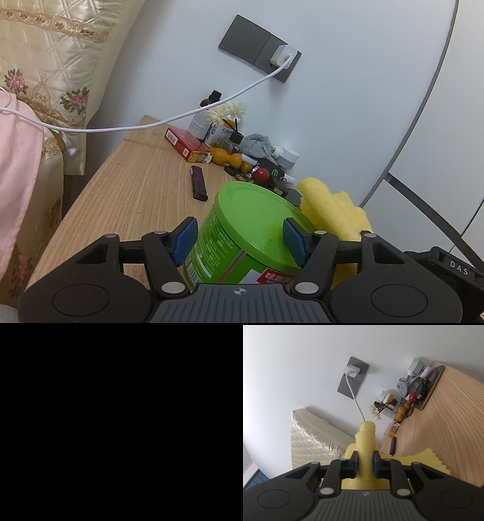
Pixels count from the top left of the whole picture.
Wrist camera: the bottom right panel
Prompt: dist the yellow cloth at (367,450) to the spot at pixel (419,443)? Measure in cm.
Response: The distance is about 15.7 cm.

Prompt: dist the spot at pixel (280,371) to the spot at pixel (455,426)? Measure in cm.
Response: The distance is about 82.8 cm.

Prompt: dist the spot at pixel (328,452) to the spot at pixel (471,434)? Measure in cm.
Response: The distance is about 60.3 cm.

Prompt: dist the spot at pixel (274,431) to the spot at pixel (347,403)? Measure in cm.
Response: The distance is about 79.7 cm.

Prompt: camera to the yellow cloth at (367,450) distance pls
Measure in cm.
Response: Depth: 12.5 cm.

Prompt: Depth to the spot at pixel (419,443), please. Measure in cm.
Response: I'd estimate 23.8 cm.

